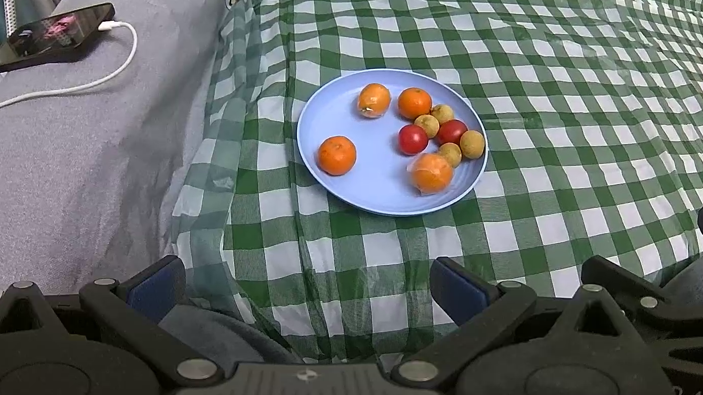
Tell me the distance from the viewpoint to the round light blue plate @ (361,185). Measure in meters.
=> The depth is 0.36 m.
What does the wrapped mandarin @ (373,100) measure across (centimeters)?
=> I'd put it at 3 cm.
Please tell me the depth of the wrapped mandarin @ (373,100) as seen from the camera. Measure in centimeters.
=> Approximately 39 cm.
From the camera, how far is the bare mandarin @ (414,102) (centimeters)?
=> Estimated at 39 cm.
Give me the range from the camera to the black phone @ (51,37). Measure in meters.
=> It's about 0.28 m away.
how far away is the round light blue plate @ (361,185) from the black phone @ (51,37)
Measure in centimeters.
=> roughly 34 cm
